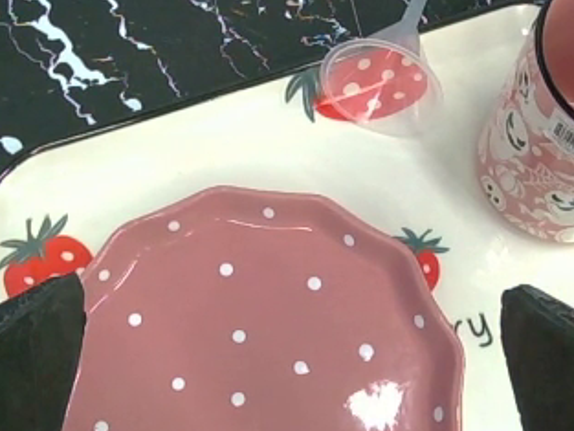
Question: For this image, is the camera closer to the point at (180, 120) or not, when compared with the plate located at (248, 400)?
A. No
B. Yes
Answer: A.

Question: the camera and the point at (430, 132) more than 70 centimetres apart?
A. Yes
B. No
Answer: B.

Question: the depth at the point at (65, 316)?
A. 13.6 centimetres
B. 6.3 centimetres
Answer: A.

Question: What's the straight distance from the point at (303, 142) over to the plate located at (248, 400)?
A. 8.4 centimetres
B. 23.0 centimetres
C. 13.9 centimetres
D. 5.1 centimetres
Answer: C.

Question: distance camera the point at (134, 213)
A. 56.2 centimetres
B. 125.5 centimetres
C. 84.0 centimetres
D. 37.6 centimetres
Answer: D.

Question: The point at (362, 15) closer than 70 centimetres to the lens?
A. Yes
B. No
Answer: A.

